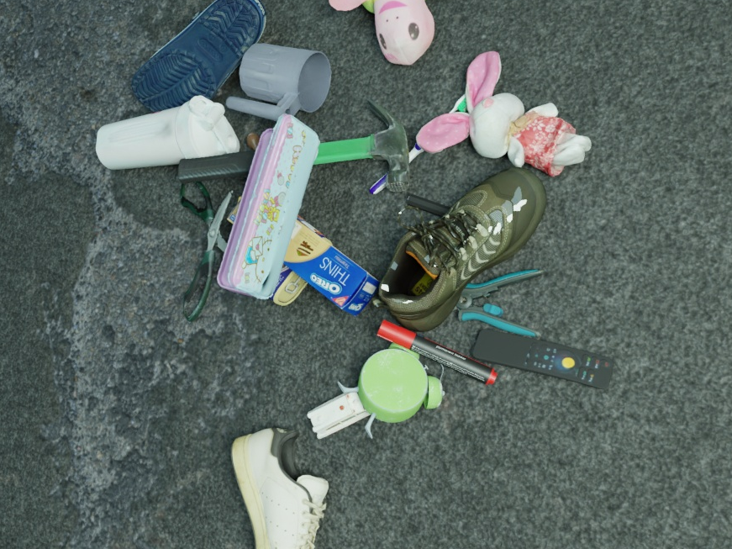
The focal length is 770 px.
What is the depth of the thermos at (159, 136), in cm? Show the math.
Opposite edges: (95, 152), (231, 125)
Real size across the view ~ 20.6 cm
Apparent size = sqrt((231 - 95)**2 + (152 - 125)**2) = 139 px
Depth = focal length * real size / apparent size = 770 * 20.6 / 139 = 114.1 cm
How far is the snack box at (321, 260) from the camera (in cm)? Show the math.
Opposite edges: (285, 255), (378, 283)
Real size across the view ~ 12.1 cm
Apparent size = sqrt((378 - 285)**2 + (283 - 255)**2) = 97 px
Depth = focal length * real size / apparent size = 770 * 12.1 / 97 = 96.1 cm
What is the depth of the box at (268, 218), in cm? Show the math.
Opposite edges: (296, 117), (242, 294)
Real size across the view ~ 21.9 cm
Apparent size = sqrt((296 - 242)**2 + (294 - 117)**2) = 185 px
Depth = focal length * real size / apparent size = 770 * 21.9 / 185 = 91.2 cm
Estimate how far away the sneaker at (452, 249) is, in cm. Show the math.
Opposite edges: (389, 312), (534, 174)
Real size across the view ~ 22.9 cm
Apparent size = sqrt((534 - 389)**2 + (312 - 174)**2) = 200 px
Depth = focal length * real size / apparent size = 770 * 22.9 / 200 = 88.2 cm
